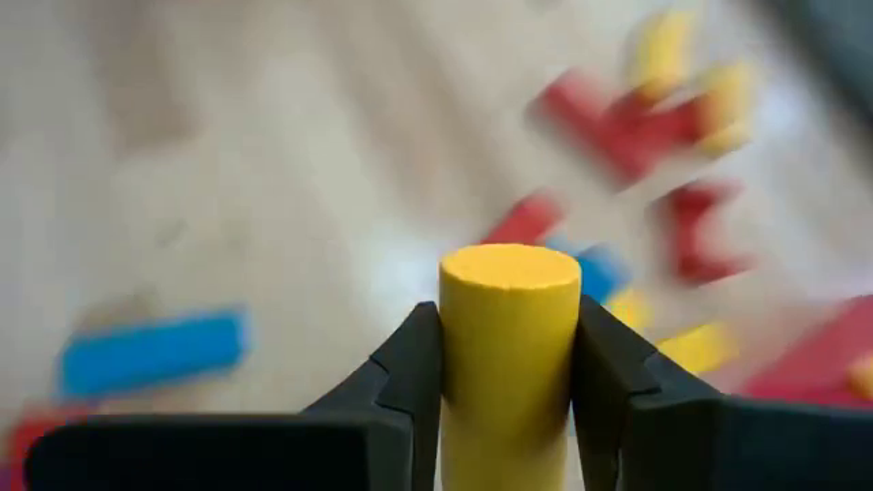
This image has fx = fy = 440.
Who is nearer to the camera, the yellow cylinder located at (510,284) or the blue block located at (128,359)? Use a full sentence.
Of the yellow cylinder located at (510,284) and the blue block located at (128,359), nearest the camera position is the yellow cylinder.
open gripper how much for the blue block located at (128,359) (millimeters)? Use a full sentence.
Measured across, the blue block located at (128,359) comes to 29 millimetres.
